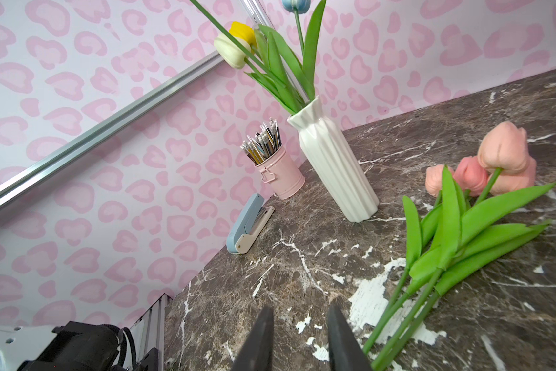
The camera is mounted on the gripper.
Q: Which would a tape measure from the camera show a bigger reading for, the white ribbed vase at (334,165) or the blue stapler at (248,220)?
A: the blue stapler
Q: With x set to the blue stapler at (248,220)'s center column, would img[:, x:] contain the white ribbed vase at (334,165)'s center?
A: yes
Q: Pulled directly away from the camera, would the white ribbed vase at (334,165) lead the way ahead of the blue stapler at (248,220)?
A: no
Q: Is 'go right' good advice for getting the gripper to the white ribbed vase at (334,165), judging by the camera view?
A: yes
